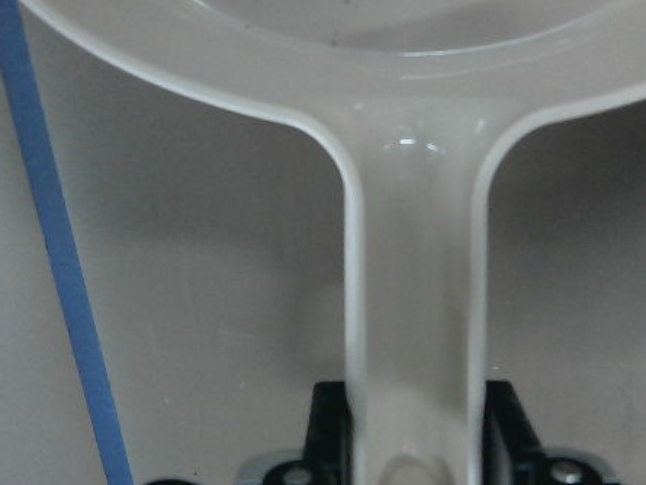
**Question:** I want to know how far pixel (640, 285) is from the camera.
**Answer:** 8.6 inches.

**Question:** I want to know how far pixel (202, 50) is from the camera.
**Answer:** 7.2 inches.

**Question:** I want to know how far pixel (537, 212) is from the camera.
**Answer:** 8.4 inches.

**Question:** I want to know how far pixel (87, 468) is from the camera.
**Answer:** 10.0 inches.

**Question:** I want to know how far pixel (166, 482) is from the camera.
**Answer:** 4.2 inches.

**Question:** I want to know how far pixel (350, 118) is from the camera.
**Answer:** 6.4 inches.

